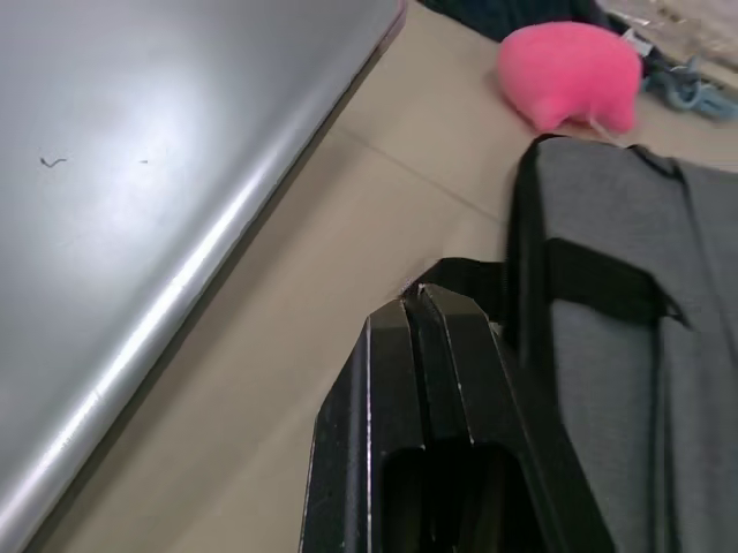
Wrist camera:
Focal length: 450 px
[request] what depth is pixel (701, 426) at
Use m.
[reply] approx. 0.160 m
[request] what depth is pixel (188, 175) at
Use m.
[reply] approx. 0.128 m
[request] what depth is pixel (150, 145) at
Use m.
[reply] approx. 0.131 m
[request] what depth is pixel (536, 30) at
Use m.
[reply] approx. 0.312 m
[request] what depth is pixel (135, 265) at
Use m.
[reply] approx. 0.113 m
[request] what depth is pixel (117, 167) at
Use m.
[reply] approx. 0.126 m
